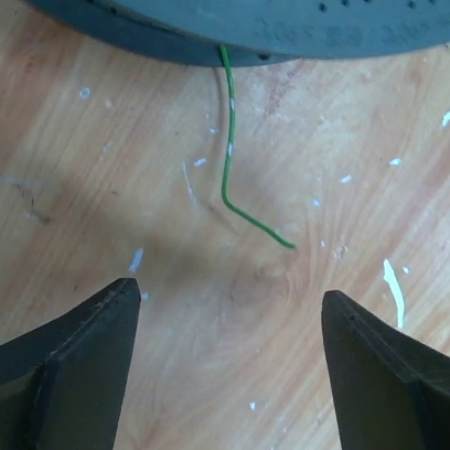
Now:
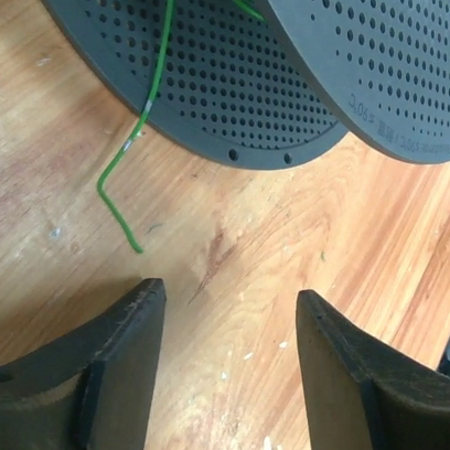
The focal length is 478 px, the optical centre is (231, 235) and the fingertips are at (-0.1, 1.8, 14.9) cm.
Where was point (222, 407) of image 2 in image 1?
[319, 234]
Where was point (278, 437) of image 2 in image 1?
[401, 260]
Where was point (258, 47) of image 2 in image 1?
out of view
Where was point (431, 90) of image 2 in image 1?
out of view
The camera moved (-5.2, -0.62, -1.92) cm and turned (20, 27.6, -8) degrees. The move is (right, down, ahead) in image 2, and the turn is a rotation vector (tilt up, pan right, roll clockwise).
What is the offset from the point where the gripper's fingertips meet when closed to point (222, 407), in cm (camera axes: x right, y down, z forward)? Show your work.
Same point in image 1: (319, 234)
Lens distortion: small
With the camera's turn undone = (319, 234) rotated by (-20, -27.6, 8) degrees = (66, 410)
Shift in x = 66 - 222 = -156 px
Pixels from centre = 66 - 231 = -165 px
Depth = (focal length * move right - pixels from centre * move ahead) / shift = (478 * (-5.2) - (-165) * (-1.92)) / (-156) = (-2485.6 - 316.8) / (-156) = -2802.4 / (-156) = 18.0 cm
Right of the camera = (x - centre x) * depth / focal length = (222 - 231) * 18.0 / 478 = -0.3 cm
Down from the camera = (y - centre y) * depth / focal length = (407 - 235) * 18.0 / 478 = 6.5 cm
Offset = (right, down, depth) - fingertips = (-0.3, 6.5, 18.0) - (-0.1, 1.8, 14.9) = (-0.2, 4.7, 3.1) cm
If I closed now, would that point be between the fingertips? no
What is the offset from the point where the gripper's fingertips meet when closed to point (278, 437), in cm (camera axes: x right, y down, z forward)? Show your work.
Same point in image 1: (401, 260)
Lens distortion: small
With the camera's turn undone = (401, 260) rotated by (-20, -27.6, 8) degrees = (148, 443)
Shift in x = 148 - 278 = -130 px
Pixels from centre = 148 - 231 = -83 px
Depth = (focal length * move right - pixels from centre * move ahead) / shift = (478 * (-5.2) - (-83) * (-1.92)) / (-130) = (-2485.6 - 159.36) / (-130) = -2644.96 / (-130) = 20.3 cm
Right of the camera = (x - centre x) * depth / focal length = (278 - 231) * 20.3 / 478 = 2.0 cm
Down from the camera = (y - centre y) * depth / focal length = (437 - 235) * 20.3 / 478 = 8.6 cm
Offset = (right, down, depth) - fingertips = (2.0, 8.6, 20.3) - (-0.1, 1.8, 14.9) = (2.1, 6.8, 5.4) cm
If I closed now, would that point be between the fingertips? no
